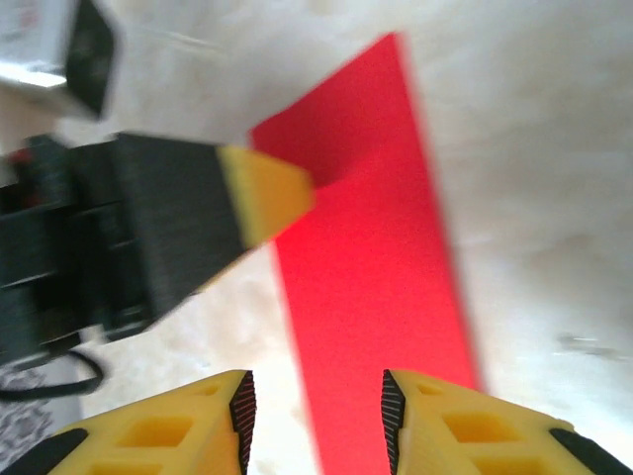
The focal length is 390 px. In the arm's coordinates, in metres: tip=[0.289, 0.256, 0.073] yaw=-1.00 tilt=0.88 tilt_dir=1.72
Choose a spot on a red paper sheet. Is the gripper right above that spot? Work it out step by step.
Red paper sheet: pixel (366, 261)
Spot straight below the gripper: (450, 327)
Offset right in the image ≈ -0.037 m
Offset up in the image ≈ 0.018 m
Image right, in the arm's axes = (cos(yaw), sin(yaw)) = (cos(-1.00), sin(-1.00)) = (0.540, -0.841)
Image up, in the arm's axes = (-sin(yaw), cos(yaw)) = (0.841, 0.540)
Move = offset right × image right + offset up × image up = -0.037 × (0.540, -0.841) + 0.018 × (0.841, 0.540) = (-0.005, 0.041) m
New position = tip + move = (0.289, 0.256) + (-0.005, 0.041) = (0.284, 0.297) m
Length of the move = √((-0.005)² + 0.041²) = 0.041 m
Lined up (within 0.02 m)? 0.041 ≥ 0.02, so no
